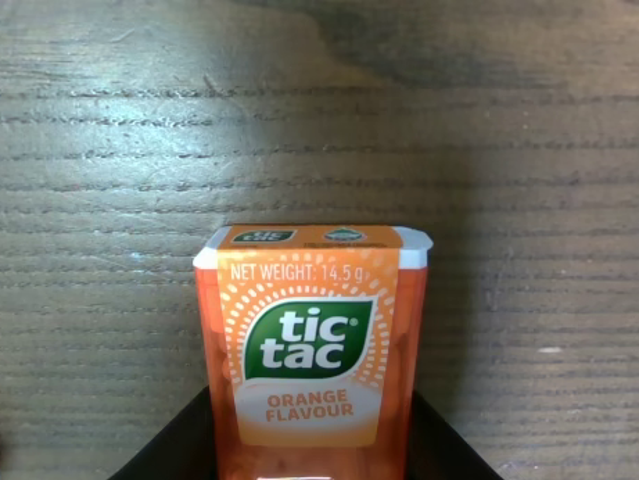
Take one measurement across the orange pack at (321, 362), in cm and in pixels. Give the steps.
Actual size ≈ 3.4 cm
Endpoints: (207, 362), (415, 362)
Size in the image = 415 - 207 = 208 px
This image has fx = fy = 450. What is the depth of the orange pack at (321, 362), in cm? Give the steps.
Distance = focal length * actual size / size in the image = 450 * 3.4 / 208 = 7.4 cm
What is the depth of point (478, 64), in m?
0.08
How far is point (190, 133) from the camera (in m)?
0.08
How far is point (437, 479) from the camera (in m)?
0.06
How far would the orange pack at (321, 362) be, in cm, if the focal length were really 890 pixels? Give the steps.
Distance = focal length * actual size / size in the image = 890 * 3.4 / 208 = 14.5 cm
